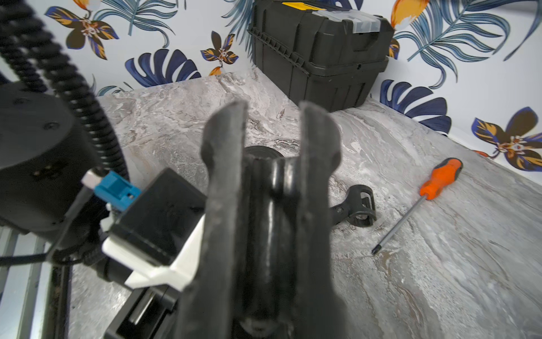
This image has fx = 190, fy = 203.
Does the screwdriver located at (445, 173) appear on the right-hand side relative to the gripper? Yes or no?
yes
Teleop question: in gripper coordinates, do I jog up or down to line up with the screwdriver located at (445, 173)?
down
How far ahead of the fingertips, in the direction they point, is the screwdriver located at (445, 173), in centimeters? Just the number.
22.2
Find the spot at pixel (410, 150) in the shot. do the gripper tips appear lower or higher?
lower
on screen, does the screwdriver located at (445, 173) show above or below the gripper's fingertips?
above
